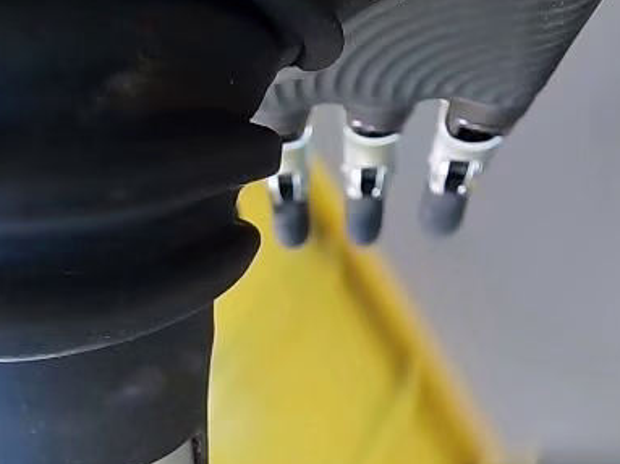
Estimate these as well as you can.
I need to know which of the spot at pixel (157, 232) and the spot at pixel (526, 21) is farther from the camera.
The spot at pixel (526, 21)
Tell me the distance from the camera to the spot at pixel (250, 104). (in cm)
Around 7.1 centimeters
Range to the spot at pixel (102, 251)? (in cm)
Around 6.1 centimeters
